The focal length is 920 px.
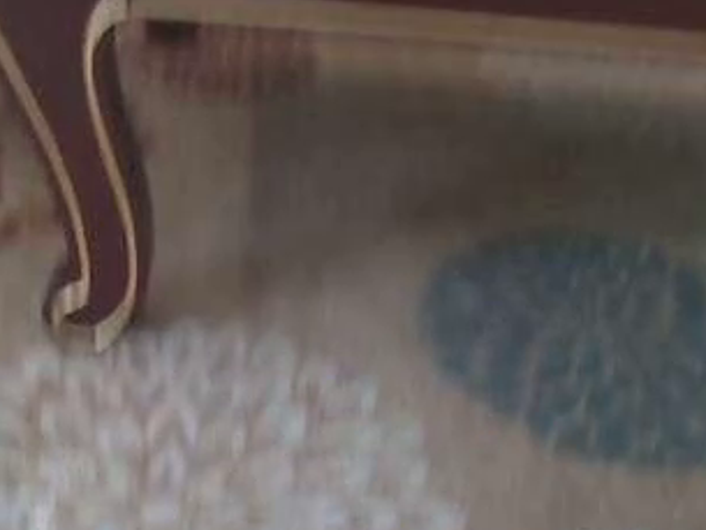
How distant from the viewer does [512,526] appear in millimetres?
693

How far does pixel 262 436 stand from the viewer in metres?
0.744

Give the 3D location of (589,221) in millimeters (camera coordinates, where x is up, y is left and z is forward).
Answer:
(49, -276, 1088)

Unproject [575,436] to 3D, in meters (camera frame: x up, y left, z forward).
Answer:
(-0.149, -0.192, 0.785)

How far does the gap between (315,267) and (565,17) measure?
38.0 cm

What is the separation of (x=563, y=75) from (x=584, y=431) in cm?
79.0

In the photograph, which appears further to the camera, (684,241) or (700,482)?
(684,241)

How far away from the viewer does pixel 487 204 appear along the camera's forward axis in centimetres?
109.4

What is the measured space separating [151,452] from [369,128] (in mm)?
630

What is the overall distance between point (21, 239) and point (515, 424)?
1.729ft

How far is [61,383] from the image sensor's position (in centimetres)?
76.6

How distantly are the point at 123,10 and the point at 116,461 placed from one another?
0.335 metres

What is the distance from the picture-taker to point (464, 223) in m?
1.054

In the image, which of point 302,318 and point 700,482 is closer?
point 700,482

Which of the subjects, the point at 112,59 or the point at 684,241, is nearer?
the point at 112,59

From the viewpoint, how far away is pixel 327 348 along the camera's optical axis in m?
0.844

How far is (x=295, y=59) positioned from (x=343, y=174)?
0.337 meters

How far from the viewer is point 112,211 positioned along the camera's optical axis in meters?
0.738

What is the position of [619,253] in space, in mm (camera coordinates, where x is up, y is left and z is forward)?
(11, -298, 1037)

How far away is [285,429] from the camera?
75.2cm

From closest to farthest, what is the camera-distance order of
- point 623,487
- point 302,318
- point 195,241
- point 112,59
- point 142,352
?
1. point 112,59
2. point 623,487
3. point 142,352
4. point 302,318
5. point 195,241

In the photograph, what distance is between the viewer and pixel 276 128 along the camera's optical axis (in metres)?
1.193

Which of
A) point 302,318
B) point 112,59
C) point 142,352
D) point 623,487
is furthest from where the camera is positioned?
point 302,318
